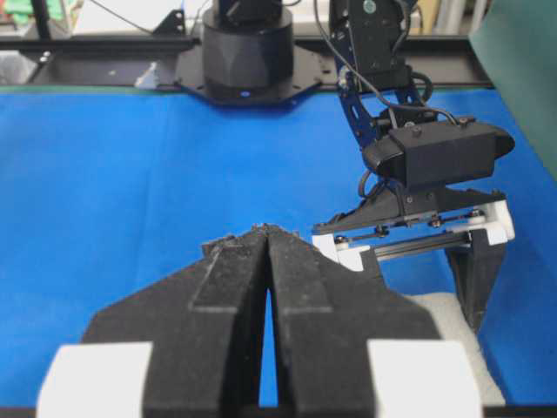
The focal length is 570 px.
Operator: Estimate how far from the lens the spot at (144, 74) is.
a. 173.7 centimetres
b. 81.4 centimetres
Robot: b
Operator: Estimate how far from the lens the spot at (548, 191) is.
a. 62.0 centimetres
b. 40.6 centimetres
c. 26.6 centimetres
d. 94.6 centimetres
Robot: a
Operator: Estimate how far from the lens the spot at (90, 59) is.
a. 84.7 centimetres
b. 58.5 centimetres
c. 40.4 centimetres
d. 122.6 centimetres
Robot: a
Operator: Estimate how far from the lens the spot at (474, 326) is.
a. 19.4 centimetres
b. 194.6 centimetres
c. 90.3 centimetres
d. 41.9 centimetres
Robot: d
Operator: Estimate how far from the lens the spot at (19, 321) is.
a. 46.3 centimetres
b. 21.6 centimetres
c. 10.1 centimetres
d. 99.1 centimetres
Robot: a
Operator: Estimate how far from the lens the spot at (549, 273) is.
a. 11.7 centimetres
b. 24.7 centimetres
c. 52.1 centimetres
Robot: c
